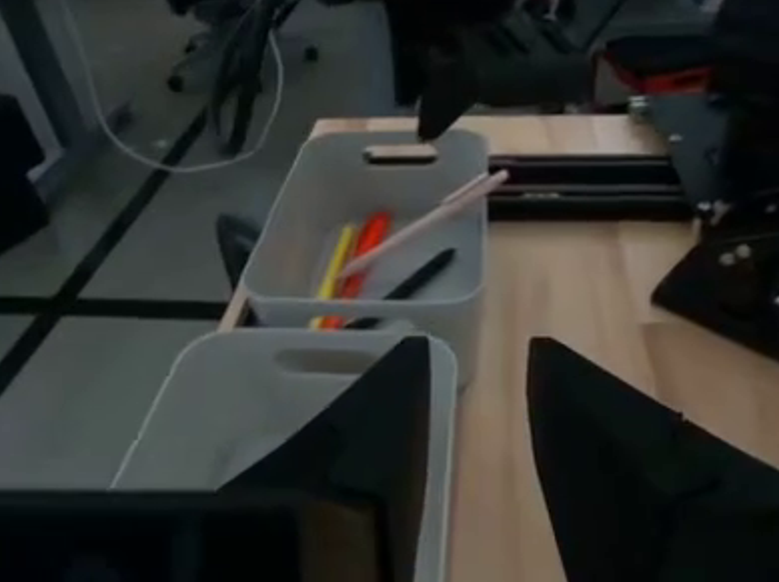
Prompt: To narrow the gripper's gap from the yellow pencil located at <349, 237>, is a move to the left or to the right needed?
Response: Left

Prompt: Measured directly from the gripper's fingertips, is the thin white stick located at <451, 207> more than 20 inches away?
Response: No

